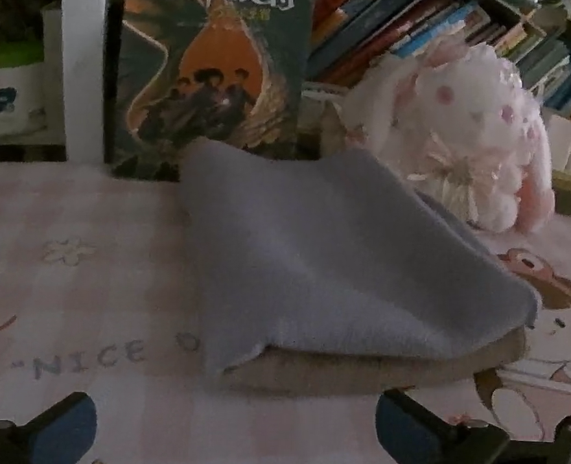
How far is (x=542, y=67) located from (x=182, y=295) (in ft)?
1.780

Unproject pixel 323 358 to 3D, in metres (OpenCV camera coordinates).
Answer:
(0.019, 0.061, 0.232)

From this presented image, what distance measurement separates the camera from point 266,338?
0.693 ft

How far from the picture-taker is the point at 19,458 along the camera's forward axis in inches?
2.84

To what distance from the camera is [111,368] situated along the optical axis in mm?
236

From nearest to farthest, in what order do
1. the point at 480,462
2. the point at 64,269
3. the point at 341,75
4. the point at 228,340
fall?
the point at 480,462
the point at 228,340
the point at 64,269
the point at 341,75

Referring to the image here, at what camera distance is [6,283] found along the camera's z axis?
0.904ft

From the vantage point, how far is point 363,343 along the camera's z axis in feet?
0.741

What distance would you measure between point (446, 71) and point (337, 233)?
21.7 centimetres

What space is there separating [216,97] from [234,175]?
114mm

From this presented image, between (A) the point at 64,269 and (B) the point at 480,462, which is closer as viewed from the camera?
(B) the point at 480,462

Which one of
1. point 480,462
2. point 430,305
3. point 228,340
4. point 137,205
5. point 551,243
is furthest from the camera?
point 551,243

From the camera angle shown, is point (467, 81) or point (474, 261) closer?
point (474, 261)

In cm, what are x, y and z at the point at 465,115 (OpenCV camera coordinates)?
(16.3, -10.7, 40.8)

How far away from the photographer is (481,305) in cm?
24.5

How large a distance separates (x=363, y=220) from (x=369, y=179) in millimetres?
46

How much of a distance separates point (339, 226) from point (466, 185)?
18.7 centimetres

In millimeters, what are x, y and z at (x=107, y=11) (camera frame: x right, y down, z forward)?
(-155, -203, 385)

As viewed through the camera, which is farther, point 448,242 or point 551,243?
point 551,243

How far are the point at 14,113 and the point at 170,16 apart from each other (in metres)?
0.219

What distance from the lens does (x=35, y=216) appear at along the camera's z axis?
0.349m

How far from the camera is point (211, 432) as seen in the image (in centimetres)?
21.4

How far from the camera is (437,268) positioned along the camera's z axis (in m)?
0.266
